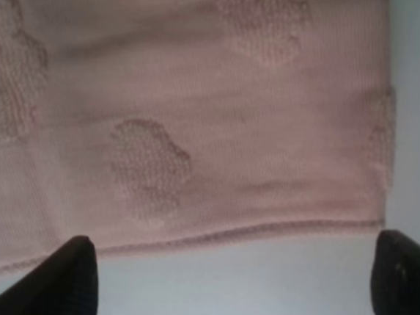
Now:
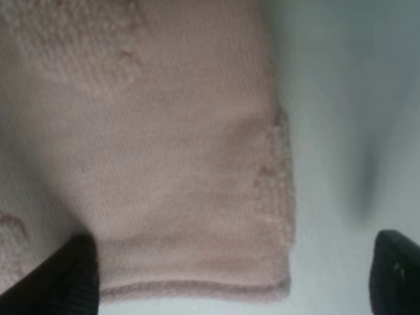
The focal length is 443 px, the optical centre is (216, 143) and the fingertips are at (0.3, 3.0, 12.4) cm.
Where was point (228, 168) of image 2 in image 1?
[350, 126]
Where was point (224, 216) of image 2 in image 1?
[344, 165]
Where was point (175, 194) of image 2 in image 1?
[305, 148]
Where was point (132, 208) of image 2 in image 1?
[270, 158]
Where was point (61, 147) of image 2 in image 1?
[231, 101]
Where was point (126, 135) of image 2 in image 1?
[277, 98]
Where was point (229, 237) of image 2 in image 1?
[346, 181]
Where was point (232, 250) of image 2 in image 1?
[348, 191]
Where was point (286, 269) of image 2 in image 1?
[384, 209]
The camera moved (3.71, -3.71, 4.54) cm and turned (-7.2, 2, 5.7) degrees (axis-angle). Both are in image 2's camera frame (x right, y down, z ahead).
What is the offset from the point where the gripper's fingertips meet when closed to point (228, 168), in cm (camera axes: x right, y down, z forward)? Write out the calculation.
In image 1: (350, 126)
Lens distortion: small
Without the rotation = (350, 126) rotated by (7.2, -2, -5.7) degrees = (330, 58)
Shift in y = 58 − 168 = -110 px
Pixels from centre = 58 − 143 = -85 px
Depth = (focal length × move down − pixels from centre × move ahead) ÷ shift = (443 × (-3.71) − (-85) × 4.54) ÷ (-110) = (-1643.53 − (-385.9)) ÷ (-110) = -1257.63 ÷ (-110) = 11.4 cm
Right of the camera = (x − centre x) × depth ÷ focal length = (228 − 216) × 11.4 ÷ 443 = 0.3 cm
Down from the camera = (y − centre y) × depth ÷ focal length = (168 − 143) × 11.4 ÷ 443 = 0.6 cm
Offset = (right, down, depth) − fingertips = (0.3, 0.6, 11.4) − (0.3, 3.0, 12.4) = (0.0, -2.4, -1.0) cm
Would closing now pinch that exact spot? no
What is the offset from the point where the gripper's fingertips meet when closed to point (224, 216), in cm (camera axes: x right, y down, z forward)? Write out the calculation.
In image 1: (344, 165)
Lens distortion: small
Without the rotation = (344, 165) rotated by (7.2, -2, -5.7) degrees = (327, 97)
Shift in y = 97 − 216 = -119 px
Pixels from centre = 97 − 143 = -46 px
Depth = (focal length × move down − pixels from centre × move ahead) ÷ shift = (443 × (-3.71) − (-46) × 4.54) ÷ (-119) = (-1643.53 − (-208.84)) ÷ (-119) = -1434.69 ÷ (-119) = 12.1 cm
Right of the camera = (x − centre x) × depth ÷ focal length = (224 − 216) × 12.1 ÷ 443 = 0.2 cm
Down from the camera = (y − centre y) × depth ÷ focal length = (216 − 143) × 12.1 ÷ 443 = 2.0 cm
Offset = (right, down, depth) − fingertips = (0.2, 2.0, 12.1) − (0.3, 3.0, 12.4) = (-0.1, -1.0, -0.3) cm
Would closing now pinch that exact spot? maybe
